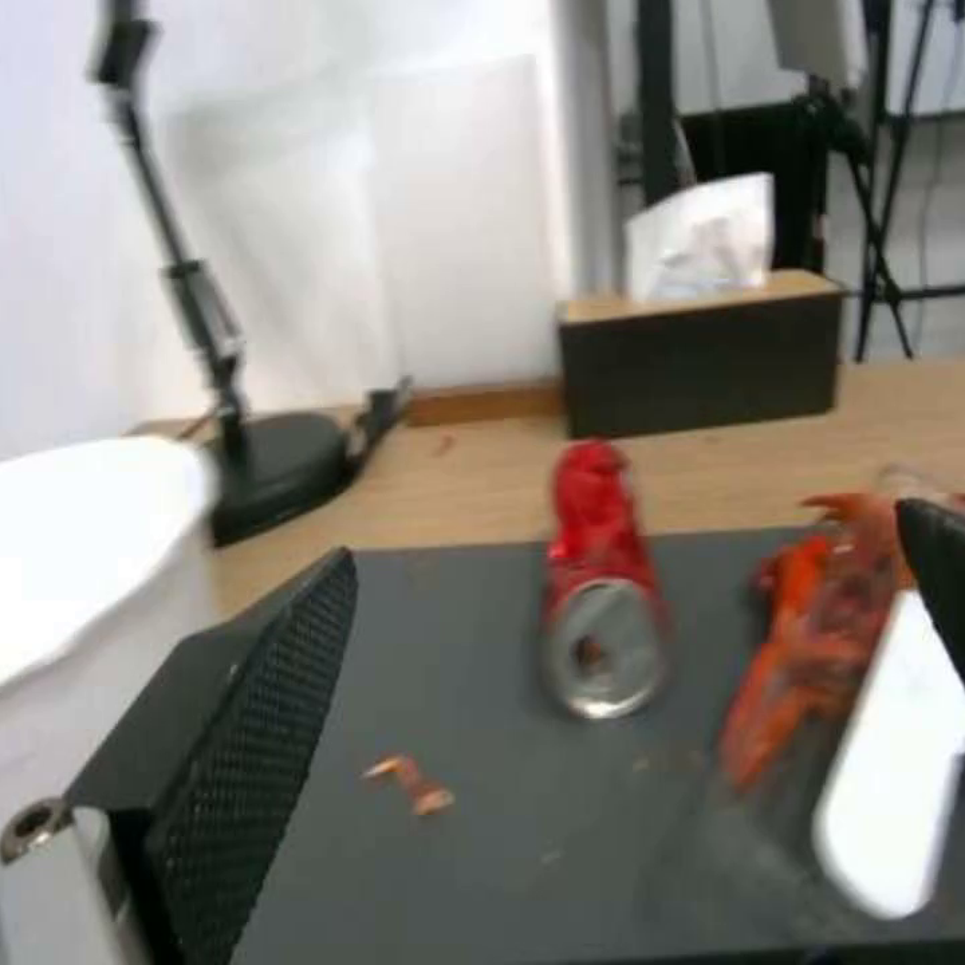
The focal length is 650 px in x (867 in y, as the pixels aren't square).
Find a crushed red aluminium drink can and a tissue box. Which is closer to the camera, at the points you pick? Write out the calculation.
Crushed red aluminium drink can: at (606, 618), depth: about 29.6 cm
Tissue box: at (740, 357), depth: about 52.2 cm
Comparison: 29.6 < 52.2
Answer: crushed red aluminium drink can
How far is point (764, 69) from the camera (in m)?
2.33
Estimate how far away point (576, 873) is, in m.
0.25
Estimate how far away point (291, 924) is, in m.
0.24
